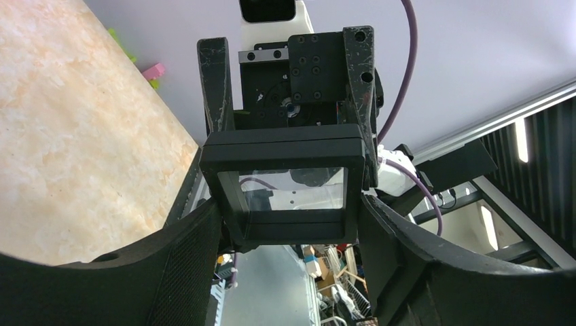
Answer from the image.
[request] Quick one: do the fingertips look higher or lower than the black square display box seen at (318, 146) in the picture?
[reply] lower
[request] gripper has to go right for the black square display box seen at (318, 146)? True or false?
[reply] true
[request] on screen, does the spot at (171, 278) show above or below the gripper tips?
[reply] below
